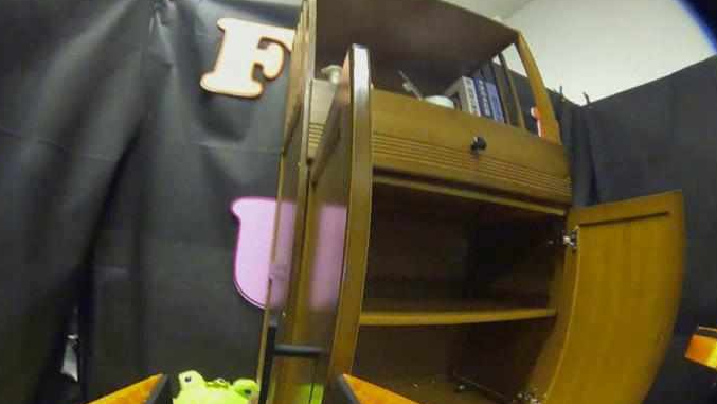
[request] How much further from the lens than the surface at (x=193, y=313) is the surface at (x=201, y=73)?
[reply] 13.0 cm farther.
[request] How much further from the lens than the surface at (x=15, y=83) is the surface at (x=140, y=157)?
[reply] 33.4 cm farther.
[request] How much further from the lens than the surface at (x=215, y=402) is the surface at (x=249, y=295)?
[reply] 29.8 cm farther.
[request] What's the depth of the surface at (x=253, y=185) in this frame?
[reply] That's 72.2 cm.
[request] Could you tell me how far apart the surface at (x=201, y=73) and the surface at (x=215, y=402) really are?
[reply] Just about 81.4 cm.
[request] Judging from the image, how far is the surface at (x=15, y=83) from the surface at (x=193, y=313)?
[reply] Roughly 60.2 cm in a straight line.
